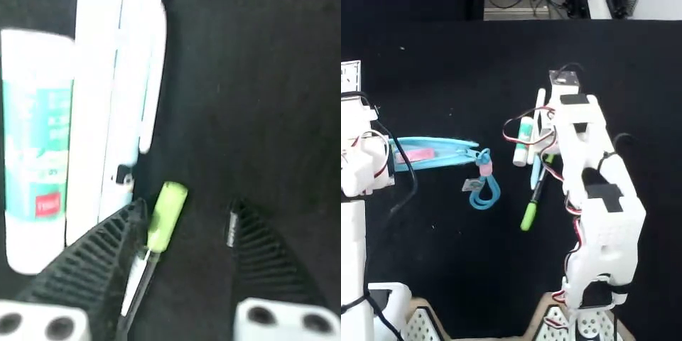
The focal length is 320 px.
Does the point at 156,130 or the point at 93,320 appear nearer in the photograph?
the point at 93,320

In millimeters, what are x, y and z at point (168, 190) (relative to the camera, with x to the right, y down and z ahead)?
(-1, 7, 117)

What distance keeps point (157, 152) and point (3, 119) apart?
56 mm

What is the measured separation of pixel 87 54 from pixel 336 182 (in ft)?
0.312

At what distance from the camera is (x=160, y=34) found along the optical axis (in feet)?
0.315

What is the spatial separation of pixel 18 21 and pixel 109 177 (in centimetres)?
5.6

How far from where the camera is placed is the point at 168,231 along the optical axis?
12.4cm

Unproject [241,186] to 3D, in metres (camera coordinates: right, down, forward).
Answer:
(0.026, 0.006, 0.119)

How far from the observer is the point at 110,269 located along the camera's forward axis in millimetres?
95

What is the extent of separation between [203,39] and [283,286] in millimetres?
75

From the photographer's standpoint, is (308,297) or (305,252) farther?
(305,252)

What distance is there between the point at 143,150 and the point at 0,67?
0.177 feet

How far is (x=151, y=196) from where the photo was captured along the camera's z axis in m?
0.123

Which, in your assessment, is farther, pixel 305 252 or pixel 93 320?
pixel 305 252

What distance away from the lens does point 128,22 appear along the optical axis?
0.094 m

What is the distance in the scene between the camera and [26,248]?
0.114 m

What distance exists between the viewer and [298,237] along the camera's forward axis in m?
0.128

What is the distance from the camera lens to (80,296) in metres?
0.086

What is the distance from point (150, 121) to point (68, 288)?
57 mm

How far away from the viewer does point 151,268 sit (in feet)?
0.454

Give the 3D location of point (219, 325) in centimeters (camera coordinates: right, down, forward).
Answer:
(2.3, 7.2, 15.2)
